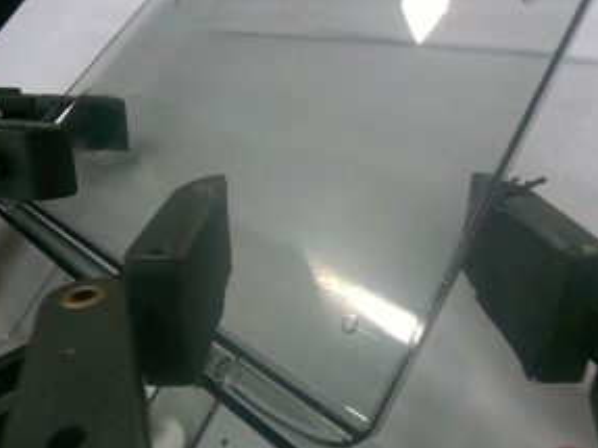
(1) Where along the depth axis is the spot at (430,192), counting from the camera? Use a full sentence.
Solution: The depth of the spot at (430,192) is 13.0 cm.
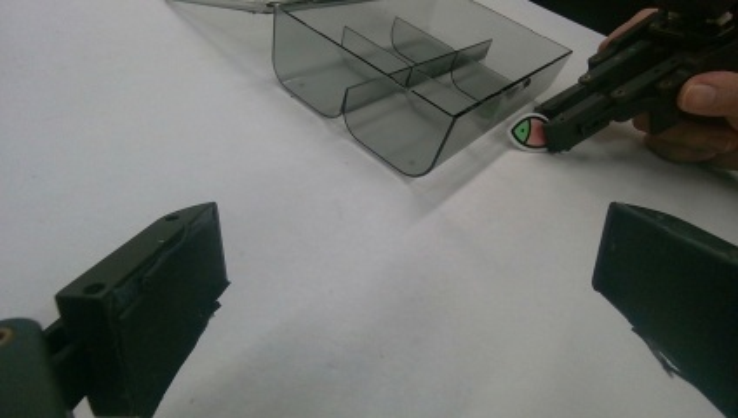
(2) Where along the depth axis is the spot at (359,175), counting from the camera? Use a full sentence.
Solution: The depth of the spot at (359,175) is 19.1 cm.
